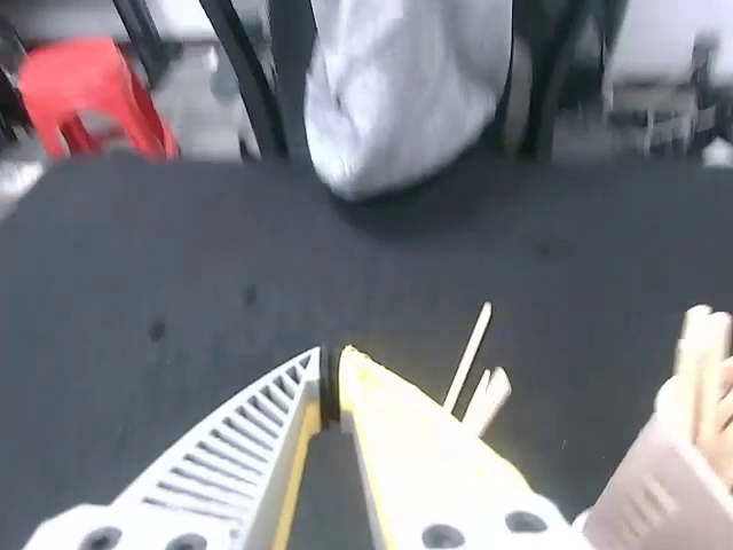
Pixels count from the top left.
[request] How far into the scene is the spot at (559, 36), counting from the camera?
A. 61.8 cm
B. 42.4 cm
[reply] A
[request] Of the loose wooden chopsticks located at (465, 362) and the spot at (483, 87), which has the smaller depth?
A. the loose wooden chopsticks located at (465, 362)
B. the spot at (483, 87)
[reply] A
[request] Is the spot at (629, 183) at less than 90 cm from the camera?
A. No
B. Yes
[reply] B
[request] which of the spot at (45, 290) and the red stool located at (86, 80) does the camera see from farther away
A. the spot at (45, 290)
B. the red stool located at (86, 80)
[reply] B
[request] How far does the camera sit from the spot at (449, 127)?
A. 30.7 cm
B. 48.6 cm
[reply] B
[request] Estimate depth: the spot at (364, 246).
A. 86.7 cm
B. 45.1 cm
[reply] B
